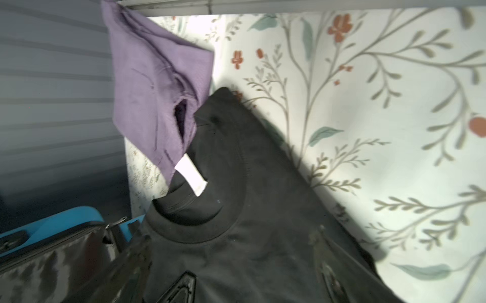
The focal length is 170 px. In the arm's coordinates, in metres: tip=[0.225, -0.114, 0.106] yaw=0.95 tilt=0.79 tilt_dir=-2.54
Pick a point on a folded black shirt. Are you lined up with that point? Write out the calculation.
Folded black shirt: pixel (262, 236)
Where the gripper would land if lowered vertically: (295, 191)
Error right in the picture ≈ -0.027 m
Error up in the picture ≈ -0.054 m
Picture right, in the arm's axes = (cos(yaw), sin(yaw)) = (cos(0.95), sin(0.95)) = (0.582, 0.813)
Picture up, in the arm's axes = (-sin(yaw), cos(yaw)) = (-0.813, 0.582)
Move = error right * picture right + error up * picture up = -0.027 * (0.582, 0.813) + (-0.054) * (-0.813, 0.582) = (0.028, -0.053) m
New position = tip + move = (0.225, -0.114) + (0.028, -0.053) = (0.253, -0.167) m
Distance to move = sqrt(0.028^2 + (-0.053)^2) = 0.060 m
Lined up (within 0.02 m)? 0.060 >= 0.02, so no
